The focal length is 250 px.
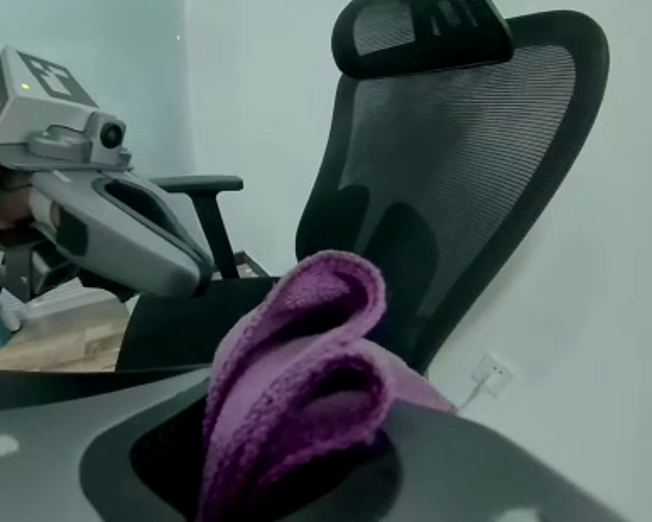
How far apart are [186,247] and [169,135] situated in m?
1.278

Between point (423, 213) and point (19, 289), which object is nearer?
point (19, 289)

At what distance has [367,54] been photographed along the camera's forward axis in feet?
1.195

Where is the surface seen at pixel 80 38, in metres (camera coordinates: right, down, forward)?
(-0.989, -0.994, 0.522)

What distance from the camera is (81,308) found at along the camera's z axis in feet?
3.165

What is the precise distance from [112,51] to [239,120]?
72.4cm

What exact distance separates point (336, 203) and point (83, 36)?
4.420 feet

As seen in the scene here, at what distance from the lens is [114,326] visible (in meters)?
0.928

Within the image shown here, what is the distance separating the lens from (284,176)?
1000 millimetres

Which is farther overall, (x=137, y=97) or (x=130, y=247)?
(x=137, y=97)

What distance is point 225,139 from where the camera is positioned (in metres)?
1.185

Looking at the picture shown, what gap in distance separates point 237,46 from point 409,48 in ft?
3.831

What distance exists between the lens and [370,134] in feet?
1.283

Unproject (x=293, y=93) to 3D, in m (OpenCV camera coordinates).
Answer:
(-0.091, -0.599, 0.807)

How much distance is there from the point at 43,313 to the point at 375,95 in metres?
1.797

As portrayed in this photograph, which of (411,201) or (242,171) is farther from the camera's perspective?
(242,171)

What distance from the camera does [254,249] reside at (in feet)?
4.732

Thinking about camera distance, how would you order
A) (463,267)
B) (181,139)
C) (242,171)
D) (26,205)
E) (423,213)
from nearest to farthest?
(26,205) → (463,267) → (423,213) → (181,139) → (242,171)

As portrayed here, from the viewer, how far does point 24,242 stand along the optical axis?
0.081 metres

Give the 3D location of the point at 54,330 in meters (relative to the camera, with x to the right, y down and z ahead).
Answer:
(-1.348, 0.400, 0.816)

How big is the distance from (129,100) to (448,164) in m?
1.304

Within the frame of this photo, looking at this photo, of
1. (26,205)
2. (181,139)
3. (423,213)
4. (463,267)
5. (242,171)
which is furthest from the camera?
(242,171)

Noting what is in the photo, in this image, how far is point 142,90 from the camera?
82.5 cm
